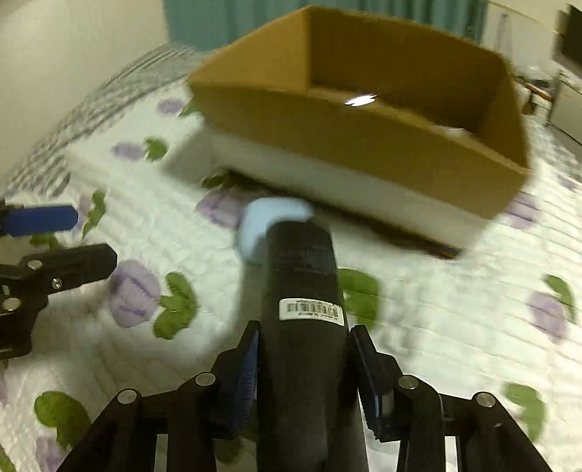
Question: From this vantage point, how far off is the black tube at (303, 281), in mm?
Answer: 120 millimetres

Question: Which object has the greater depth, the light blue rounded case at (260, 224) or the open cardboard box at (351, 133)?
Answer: the light blue rounded case

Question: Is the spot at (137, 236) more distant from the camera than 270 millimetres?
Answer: nope

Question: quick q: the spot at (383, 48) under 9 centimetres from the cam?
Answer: nope

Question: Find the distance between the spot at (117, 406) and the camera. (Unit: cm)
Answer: 5.8 centimetres

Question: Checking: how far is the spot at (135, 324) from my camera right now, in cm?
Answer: 14.4 centimetres

